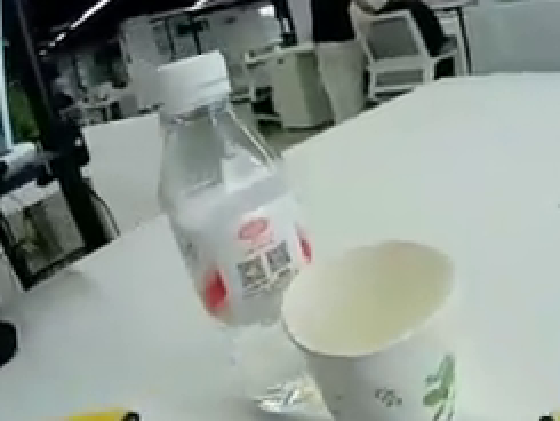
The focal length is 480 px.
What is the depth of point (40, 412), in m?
0.263
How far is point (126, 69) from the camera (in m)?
4.778
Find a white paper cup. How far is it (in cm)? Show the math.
Position in the image: (369, 314)
Endpoints: (309, 369), (455, 333)
Apparent span = √((455 - 309)² + (369 - 333)²) = 150 px
Physical span ≈ 5.4 cm
Distance from the camera = focal length · physical span / apparent span = 480 · 5.4 / 150 = 17.3 cm
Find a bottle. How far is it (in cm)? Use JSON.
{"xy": [227, 200], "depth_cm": 19.1}
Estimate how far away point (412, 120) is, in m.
0.747
